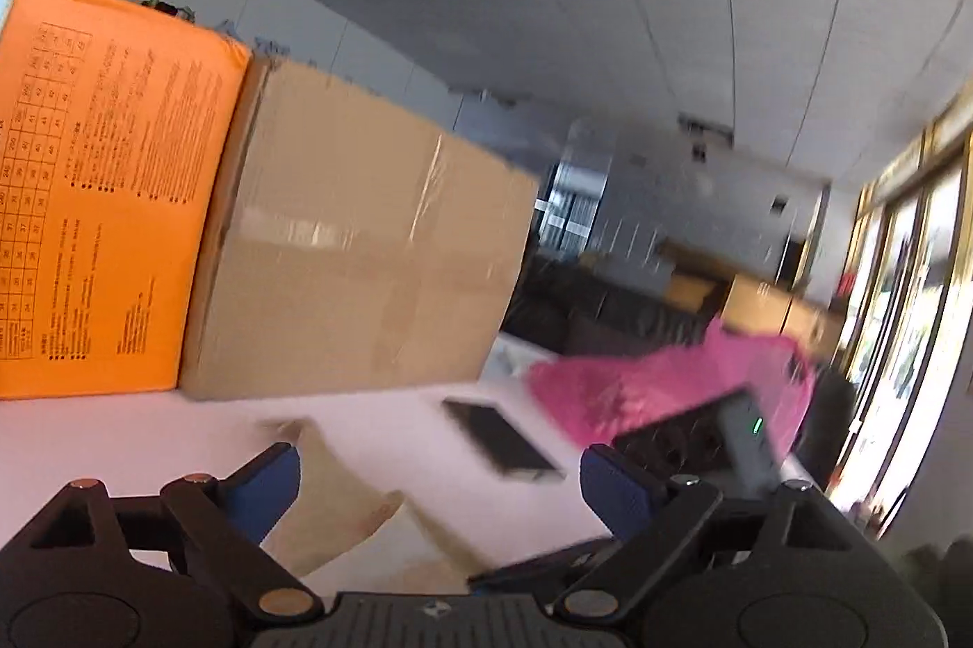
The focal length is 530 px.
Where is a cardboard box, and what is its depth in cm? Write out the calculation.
Position in the image: (365, 242)
Edges: (327, 392), (396, 106)
Span in pixels = √((396 - 327)² + (392 - 106)²) = 294 px
Real span ≈ 27.8 cm
Depth = focal length · real span / span in pixels = 530 · 27.8 / 294 = 50.1 cm
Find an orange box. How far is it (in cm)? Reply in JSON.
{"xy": [106, 108], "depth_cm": 28.0}
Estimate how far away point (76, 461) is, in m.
0.260
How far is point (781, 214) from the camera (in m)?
4.290
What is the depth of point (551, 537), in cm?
35.9
